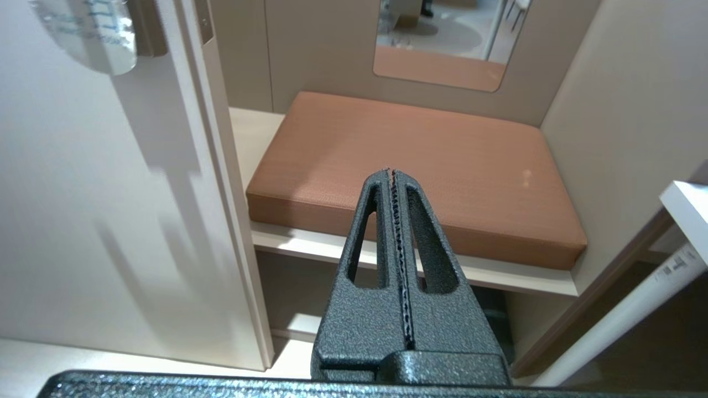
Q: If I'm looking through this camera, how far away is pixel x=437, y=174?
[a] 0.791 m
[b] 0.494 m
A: a
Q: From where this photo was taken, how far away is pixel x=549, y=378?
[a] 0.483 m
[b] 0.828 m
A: b
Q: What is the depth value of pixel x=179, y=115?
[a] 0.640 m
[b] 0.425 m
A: b
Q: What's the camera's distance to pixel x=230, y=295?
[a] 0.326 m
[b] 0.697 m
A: b
